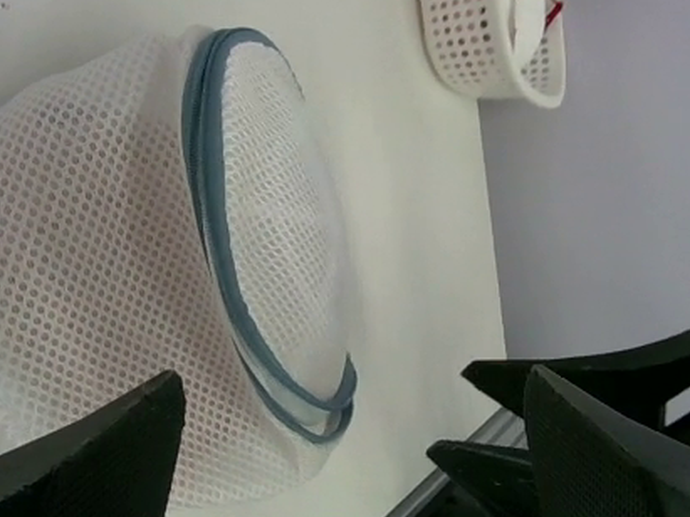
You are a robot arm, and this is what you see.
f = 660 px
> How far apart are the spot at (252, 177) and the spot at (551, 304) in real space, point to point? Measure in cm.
65.4 cm
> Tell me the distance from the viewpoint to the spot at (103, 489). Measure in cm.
10.0 cm
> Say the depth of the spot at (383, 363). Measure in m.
0.527 m
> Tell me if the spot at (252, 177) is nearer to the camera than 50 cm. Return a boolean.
true
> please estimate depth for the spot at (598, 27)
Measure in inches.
29.4 in
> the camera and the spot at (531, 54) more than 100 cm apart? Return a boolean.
false
